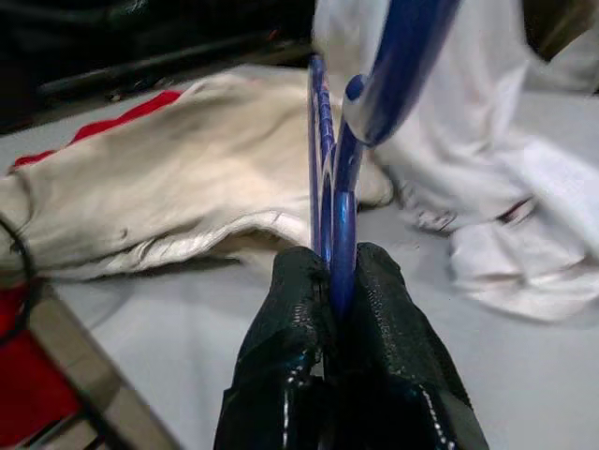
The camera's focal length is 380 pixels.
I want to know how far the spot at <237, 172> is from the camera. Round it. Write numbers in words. Thirteen inches
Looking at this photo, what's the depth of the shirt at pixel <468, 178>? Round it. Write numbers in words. Eleven inches
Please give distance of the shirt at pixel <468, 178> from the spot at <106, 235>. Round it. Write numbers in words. Eleven inches
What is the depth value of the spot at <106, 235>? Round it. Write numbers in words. Twelve inches
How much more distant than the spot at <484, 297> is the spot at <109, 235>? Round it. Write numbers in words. Two inches
